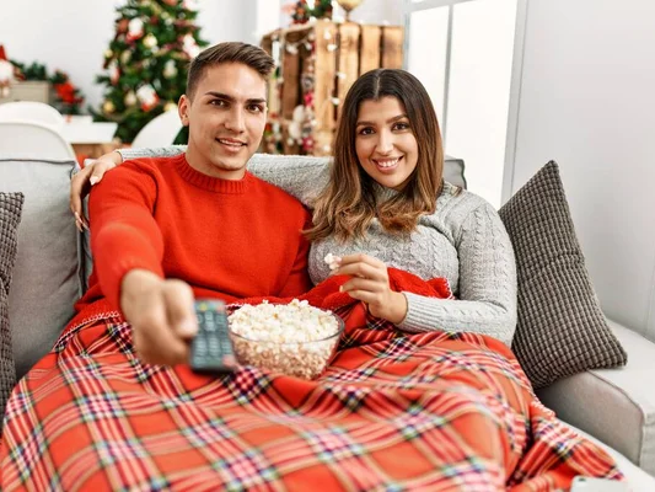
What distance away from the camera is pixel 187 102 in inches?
65.4

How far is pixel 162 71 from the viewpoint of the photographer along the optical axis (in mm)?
5422

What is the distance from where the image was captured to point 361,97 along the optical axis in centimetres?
163

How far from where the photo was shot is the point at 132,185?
1.44 metres

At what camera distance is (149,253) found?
0.94 metres

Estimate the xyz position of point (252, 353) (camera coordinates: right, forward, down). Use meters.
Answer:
(-0.12, 1.16, 0.18)

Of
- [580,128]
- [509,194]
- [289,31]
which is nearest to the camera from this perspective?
[580,128]

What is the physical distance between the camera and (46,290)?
5.10 feet

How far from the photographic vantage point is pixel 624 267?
1771 millimetres

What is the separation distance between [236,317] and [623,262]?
1.06 metres

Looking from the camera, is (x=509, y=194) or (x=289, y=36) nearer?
(x=509, y=194)

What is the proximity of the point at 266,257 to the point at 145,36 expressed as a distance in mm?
4259

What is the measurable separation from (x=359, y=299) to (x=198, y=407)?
1.25 ft

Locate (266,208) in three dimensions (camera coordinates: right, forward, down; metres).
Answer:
(-0.14, 1.65, -0.09)

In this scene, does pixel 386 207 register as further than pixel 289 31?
No

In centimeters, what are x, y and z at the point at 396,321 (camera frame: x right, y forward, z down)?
(13, 135, 15)

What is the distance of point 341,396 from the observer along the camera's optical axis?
3.57 ft

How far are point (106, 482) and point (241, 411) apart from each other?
0.24m

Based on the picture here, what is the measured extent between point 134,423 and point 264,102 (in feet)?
2.79

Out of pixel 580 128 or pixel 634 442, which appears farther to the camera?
pixel 580 128

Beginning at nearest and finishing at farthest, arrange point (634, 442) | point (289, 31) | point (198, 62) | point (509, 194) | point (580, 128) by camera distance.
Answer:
1. point (634, 442)
2. point (198, 62)
3. point (580, 128)
4. point (509, 194)
5. point (289, 31)

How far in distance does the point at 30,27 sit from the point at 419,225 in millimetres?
5442

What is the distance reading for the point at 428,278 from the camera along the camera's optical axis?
5.17 feet
